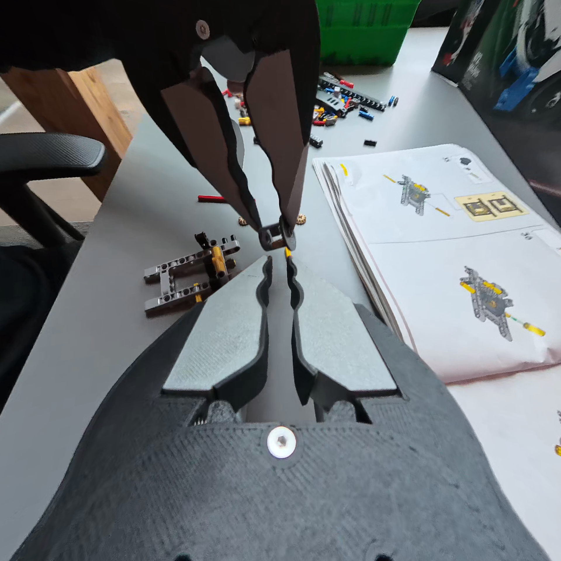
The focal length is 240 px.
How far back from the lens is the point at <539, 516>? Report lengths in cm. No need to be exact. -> 13cm
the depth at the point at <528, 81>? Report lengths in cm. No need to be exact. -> 28cm
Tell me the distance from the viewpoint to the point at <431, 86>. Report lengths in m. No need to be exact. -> 0.40m
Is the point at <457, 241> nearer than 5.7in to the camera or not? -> Nope
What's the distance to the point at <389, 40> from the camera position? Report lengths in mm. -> 406mm
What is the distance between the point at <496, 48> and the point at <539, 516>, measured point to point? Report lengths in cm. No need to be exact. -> 51cm
